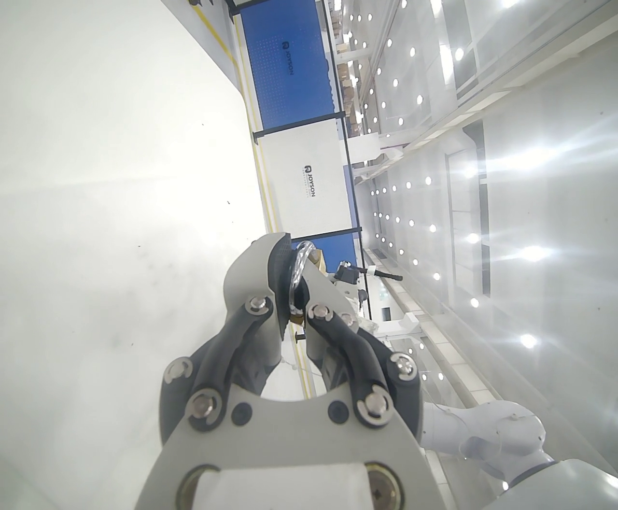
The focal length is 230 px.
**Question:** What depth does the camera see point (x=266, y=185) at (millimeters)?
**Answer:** I'd say 3125 millimeters.

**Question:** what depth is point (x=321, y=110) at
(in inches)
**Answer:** The camera is 109.9 inches from point (x=321, y=110).

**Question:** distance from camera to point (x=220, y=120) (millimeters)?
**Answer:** That's 451 millimeters.

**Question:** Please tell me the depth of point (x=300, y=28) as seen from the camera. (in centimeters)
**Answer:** That's 261.6 centimeters.

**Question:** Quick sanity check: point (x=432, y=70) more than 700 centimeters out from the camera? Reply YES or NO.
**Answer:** NO

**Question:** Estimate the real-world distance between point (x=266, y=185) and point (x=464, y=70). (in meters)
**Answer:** Best guess: 3.962 meters.

